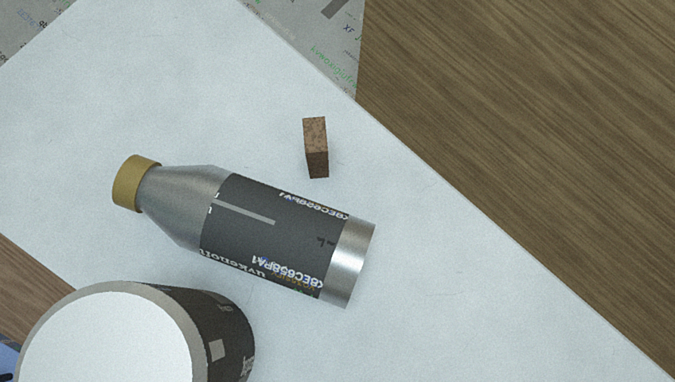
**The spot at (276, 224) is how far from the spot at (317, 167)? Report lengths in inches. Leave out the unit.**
1.8

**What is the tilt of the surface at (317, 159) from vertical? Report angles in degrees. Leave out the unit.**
0

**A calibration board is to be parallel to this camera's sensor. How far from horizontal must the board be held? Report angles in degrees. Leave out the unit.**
12

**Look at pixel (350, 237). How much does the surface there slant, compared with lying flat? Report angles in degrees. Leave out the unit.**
25

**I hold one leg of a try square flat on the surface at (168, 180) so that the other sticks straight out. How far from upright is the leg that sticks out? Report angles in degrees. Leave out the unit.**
29

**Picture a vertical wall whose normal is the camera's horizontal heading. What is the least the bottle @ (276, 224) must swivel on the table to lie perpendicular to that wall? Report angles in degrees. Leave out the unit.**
71

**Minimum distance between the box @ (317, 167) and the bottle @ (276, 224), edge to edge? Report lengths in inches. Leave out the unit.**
0.6

